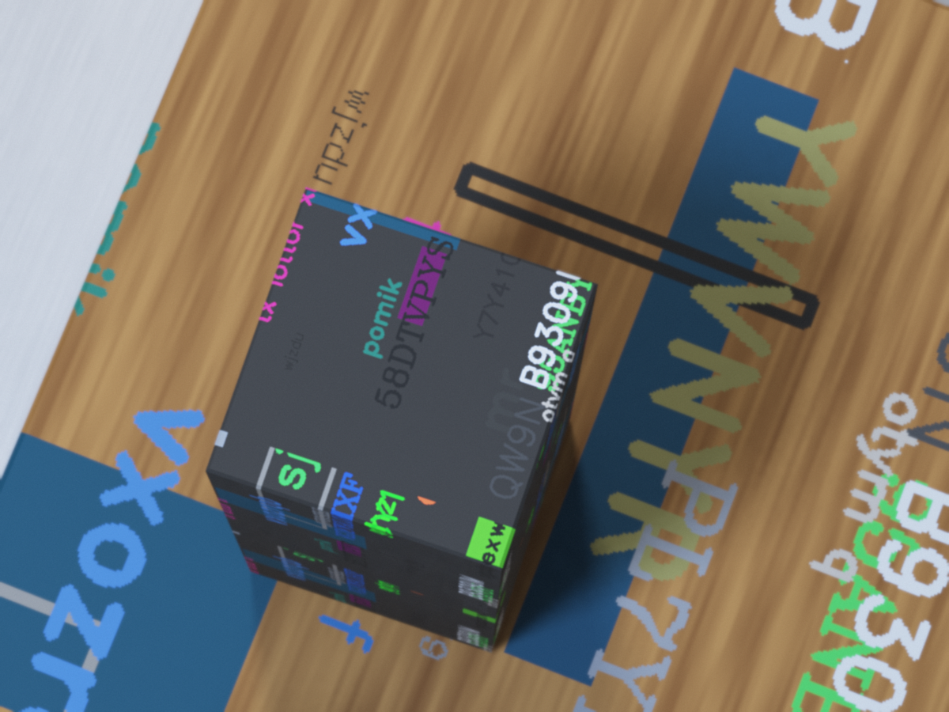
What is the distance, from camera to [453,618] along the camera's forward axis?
0.95 m

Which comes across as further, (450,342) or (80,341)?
(80,341)

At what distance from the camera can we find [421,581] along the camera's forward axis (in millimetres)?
894

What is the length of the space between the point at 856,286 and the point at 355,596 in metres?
0.17

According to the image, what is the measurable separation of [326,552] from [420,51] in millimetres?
196

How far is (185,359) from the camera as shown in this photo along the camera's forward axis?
3.360ft

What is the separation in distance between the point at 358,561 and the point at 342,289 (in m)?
0.09

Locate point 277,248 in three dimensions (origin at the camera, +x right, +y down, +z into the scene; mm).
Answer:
(-56, -31, 1030)

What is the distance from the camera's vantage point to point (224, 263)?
102.9cm

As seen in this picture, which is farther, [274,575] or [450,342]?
[274,575]

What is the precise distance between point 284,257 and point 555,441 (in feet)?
0.42

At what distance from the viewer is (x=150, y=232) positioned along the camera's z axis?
1031mm

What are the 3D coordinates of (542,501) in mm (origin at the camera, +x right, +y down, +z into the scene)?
(19, 41, 1018)

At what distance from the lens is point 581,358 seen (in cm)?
91.5

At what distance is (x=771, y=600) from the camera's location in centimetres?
101.3

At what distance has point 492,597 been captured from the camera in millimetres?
878

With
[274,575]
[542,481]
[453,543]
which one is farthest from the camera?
[274,575]

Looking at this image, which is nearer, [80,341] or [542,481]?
[542,481]

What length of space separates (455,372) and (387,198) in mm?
212

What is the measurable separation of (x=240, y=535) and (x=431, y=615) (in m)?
0.06

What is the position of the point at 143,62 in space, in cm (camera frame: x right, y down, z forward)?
(-17.4, -15.4, 189.1)

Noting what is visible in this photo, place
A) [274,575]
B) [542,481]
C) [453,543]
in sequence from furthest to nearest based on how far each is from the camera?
[274,575] → [542,481] → [453,543]

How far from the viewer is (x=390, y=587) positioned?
3.057 ft
